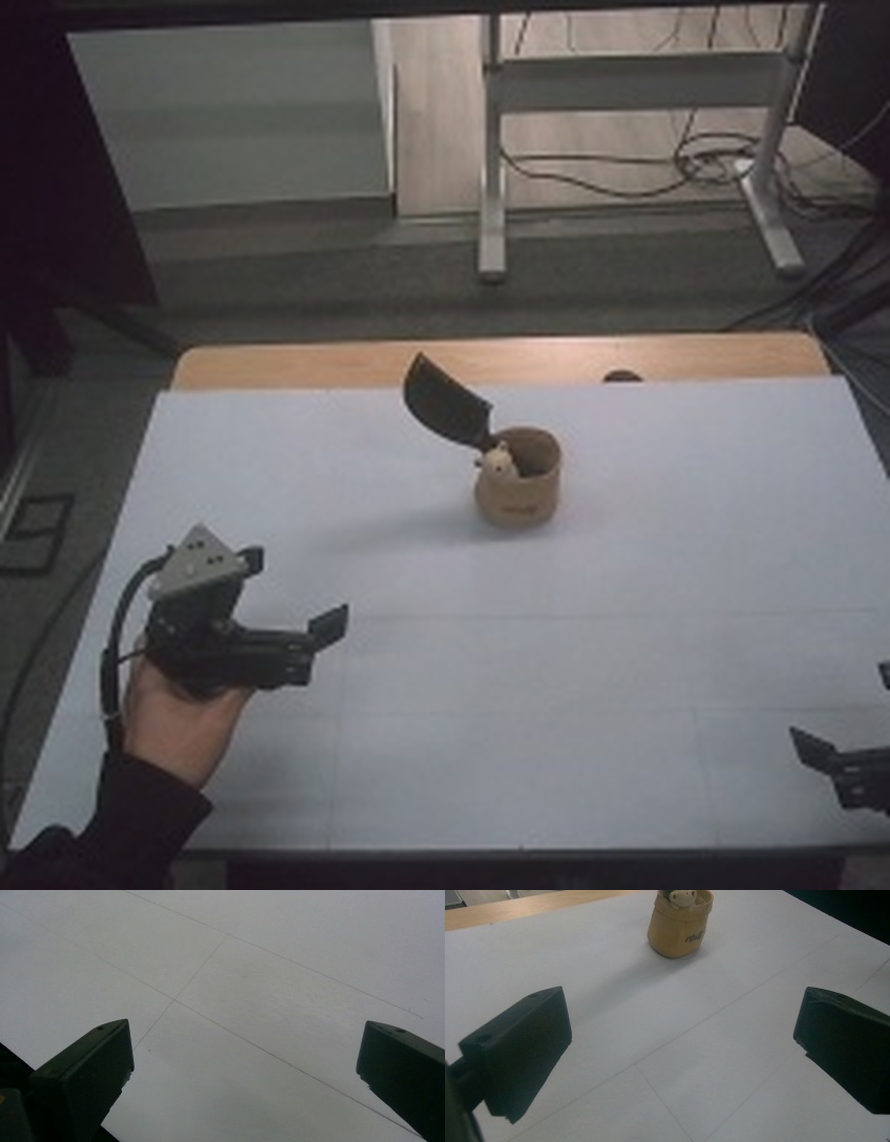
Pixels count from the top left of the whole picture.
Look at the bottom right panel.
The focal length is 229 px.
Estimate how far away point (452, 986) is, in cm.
24.9
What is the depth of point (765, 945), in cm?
39.3
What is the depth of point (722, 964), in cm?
34.3
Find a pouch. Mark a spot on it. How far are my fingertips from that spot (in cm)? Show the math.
Where the fingertips would meet: pixel (677, 1006), depth ≈ 10.8 cm
Pouch: pixel (679, 925), depth ≈ 29.1 cm
Ahead = object depth - fingertip depth = 29.1 - 10.8 = 18.3 cm
Right of the fingertips ≈ 1.1 cm
Down from the fingertips ≈ -11.2 cm
Distance = √(ahead² + right² + down²) = √(18.3² + 1.1² + (-11.2)²) = 21.5 cm
